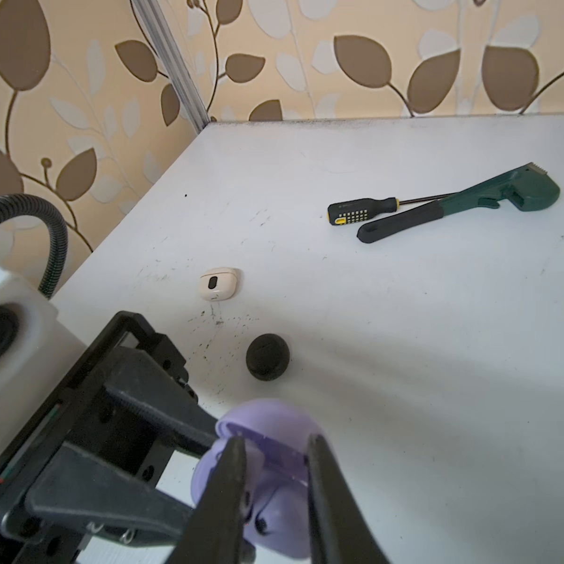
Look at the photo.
[INFO] the black puck-shaped case seen at (269, 356)_width (meters): 0.048
[INFO] the cream rounded case seen at (219, 285) distance from viewpoint (meters): 0.420
[INFO] depth to the green wrench seen at (497, 195) (meters): 0.380
[INFO] farther of the white table seen at (497, 390) and the screwdriver seen at (362, 211): screwdriver
[INFO] the black puck-shaped case seen at (269, 356) depth value (meters): 0.343
